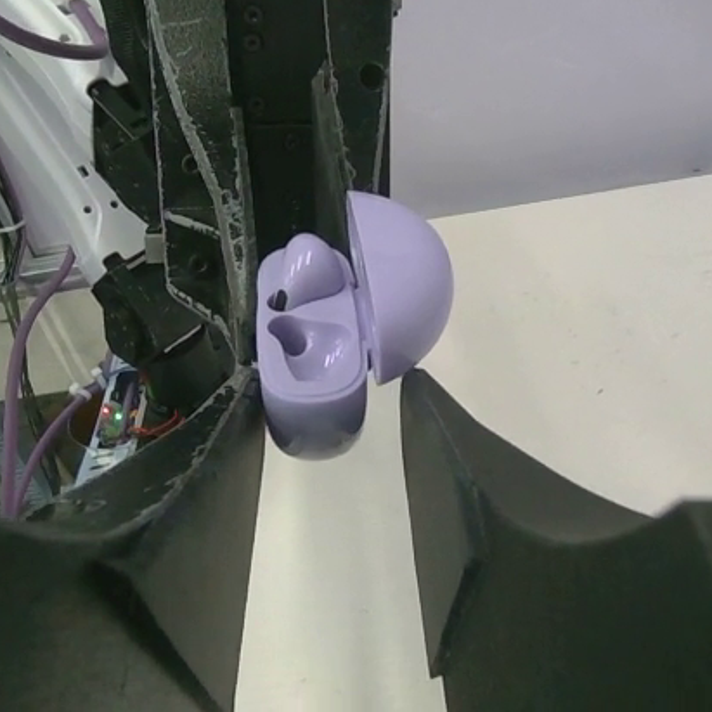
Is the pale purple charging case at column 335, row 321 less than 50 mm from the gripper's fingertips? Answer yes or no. Yes.
